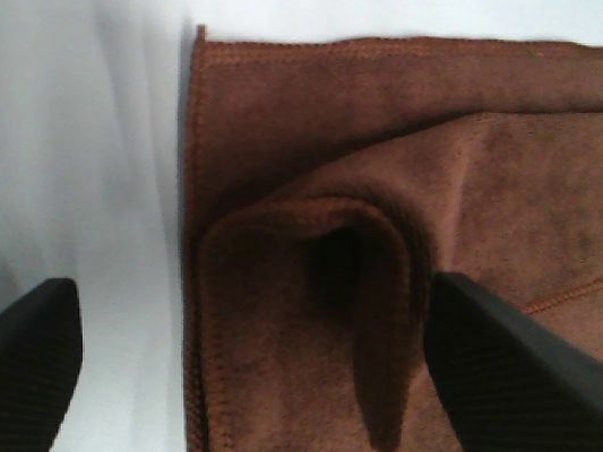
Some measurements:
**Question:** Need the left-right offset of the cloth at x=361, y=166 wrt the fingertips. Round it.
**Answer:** My estimate is 3 centimeters right.

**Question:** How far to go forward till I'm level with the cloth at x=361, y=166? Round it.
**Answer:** Estimated 3 centimeters.

